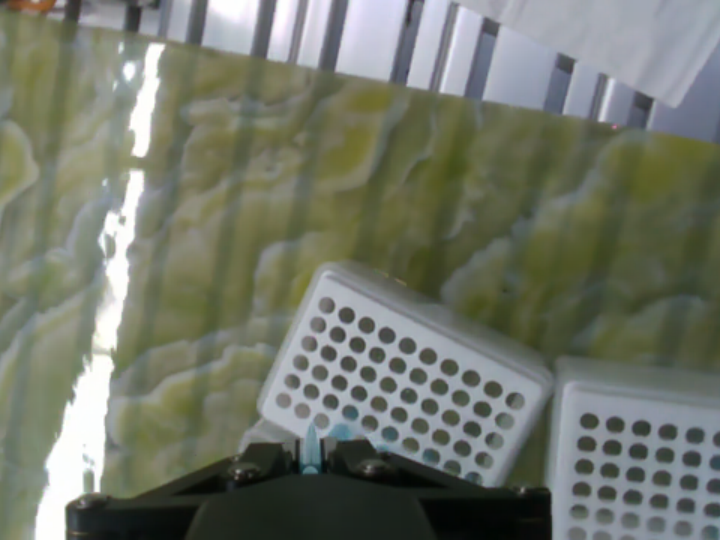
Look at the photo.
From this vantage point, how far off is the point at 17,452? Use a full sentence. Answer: The estimated depth of the point at 17,452 from the camera is 42.9 cm.
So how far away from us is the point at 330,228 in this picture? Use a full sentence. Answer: From the lens, the point at 330,228 is about 37.3 cm away.
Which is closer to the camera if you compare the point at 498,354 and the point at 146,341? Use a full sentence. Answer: Between the point at 146,341 and the point at 498,354, the nearer to the camera turns out to be the point at 498,354.
